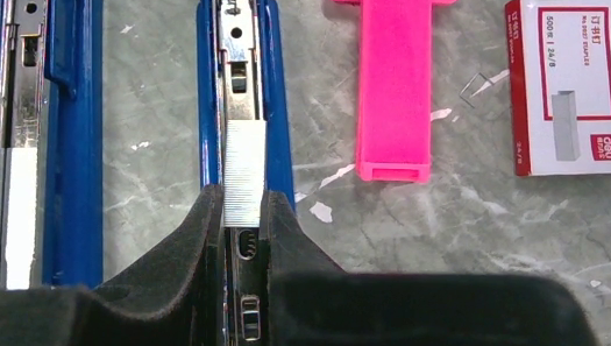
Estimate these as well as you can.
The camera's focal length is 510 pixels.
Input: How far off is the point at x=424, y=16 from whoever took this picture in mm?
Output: 183 millimeters.
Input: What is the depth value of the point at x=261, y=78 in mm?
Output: 171 millimeters.
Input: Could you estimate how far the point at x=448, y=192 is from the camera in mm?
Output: 197 millimeters.
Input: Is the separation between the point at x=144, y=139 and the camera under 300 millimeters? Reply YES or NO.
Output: YES.
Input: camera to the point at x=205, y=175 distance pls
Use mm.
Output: 186 millimeters.
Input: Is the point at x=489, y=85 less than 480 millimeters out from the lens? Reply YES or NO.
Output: YES.
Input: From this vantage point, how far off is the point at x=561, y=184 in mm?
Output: 200 millimeters.
